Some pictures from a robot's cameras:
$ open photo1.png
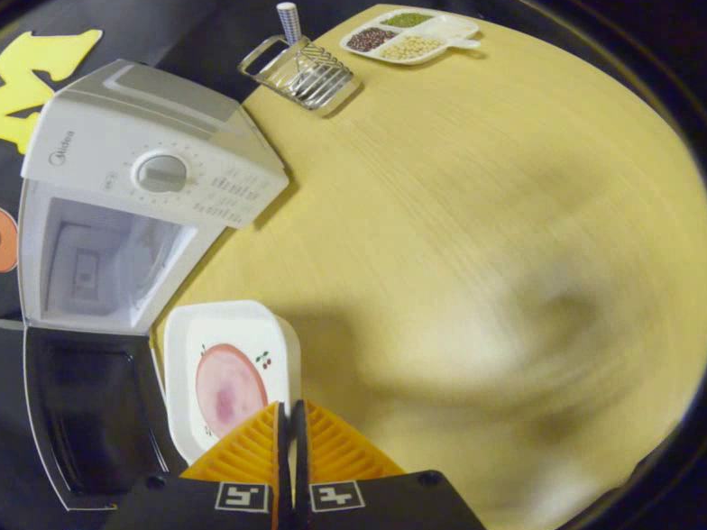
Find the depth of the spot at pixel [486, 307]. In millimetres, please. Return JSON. {"answer_mm": 165}
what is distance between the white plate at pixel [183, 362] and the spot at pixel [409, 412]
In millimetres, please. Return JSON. {"answer_mm": 199}
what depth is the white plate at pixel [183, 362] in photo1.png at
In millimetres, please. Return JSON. {"answer_mm": 212}
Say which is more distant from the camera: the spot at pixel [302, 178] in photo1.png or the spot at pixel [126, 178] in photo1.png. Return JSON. {"answer": "spot at pixel [302, 178] in photo1.png"}
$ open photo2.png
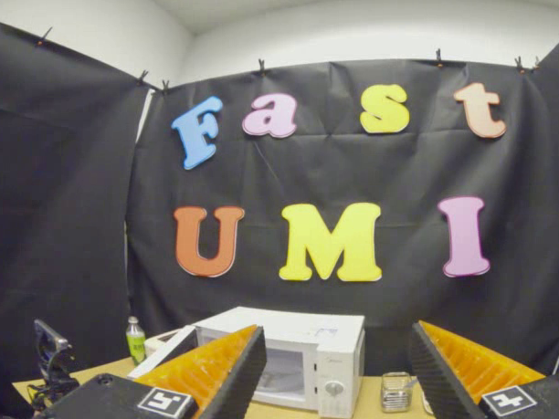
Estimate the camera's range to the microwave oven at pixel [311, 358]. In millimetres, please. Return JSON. {"answer_mm": 565}
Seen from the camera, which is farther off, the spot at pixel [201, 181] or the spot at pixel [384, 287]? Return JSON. {"answer": "spot at pixel [201, 181]"}
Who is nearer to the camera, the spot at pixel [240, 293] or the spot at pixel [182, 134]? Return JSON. {"answer": "spot at pixel [240, 293]"}
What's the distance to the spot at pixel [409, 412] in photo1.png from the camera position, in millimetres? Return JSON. {"answer_mm": 172}
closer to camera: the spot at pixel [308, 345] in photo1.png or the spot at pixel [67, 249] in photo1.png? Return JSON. {"answer": "spot at pixel [308, 345] in photo1.png"}
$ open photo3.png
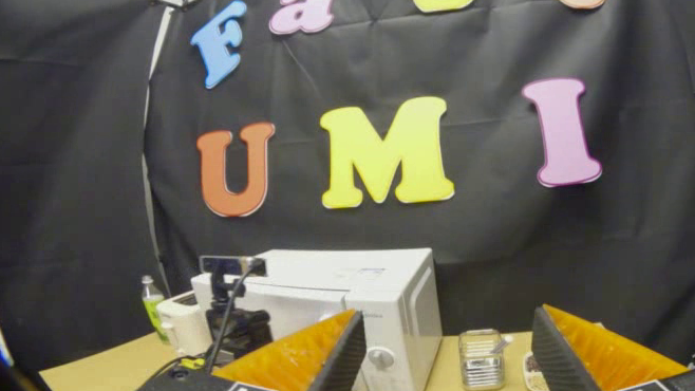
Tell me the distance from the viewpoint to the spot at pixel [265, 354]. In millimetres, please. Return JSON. {"answer_mm": 113}
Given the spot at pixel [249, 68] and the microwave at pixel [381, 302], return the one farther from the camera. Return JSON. {"answer": "spot at pixel [249, 68]"}
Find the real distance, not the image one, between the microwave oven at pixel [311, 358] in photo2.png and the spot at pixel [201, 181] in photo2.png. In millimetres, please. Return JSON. {"answer_mm": 873}
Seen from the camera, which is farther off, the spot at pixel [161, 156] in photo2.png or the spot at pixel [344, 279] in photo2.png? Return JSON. {"answer": "spot at pixel [161, 156] in photo2.png"}
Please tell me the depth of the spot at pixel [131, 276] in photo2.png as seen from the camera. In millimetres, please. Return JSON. {"answer_mm": 1152}
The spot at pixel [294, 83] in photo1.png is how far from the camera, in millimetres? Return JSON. {"answer_mm": 246}
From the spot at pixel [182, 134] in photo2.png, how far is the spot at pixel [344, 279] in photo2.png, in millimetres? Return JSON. {"answer_mm": 962}
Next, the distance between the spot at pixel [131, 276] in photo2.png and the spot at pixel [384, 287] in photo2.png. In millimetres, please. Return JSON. {"answer_mm": 1048}
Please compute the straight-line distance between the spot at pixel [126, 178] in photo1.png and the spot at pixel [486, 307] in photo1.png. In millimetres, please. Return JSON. {"answer_mm": 268}
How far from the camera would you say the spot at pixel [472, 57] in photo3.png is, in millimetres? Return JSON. {"answer_mm": 764}
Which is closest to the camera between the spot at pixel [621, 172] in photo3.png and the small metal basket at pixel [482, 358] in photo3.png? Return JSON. {"answer": "small metal basket at pixel [482, 358] in photo3.png"}
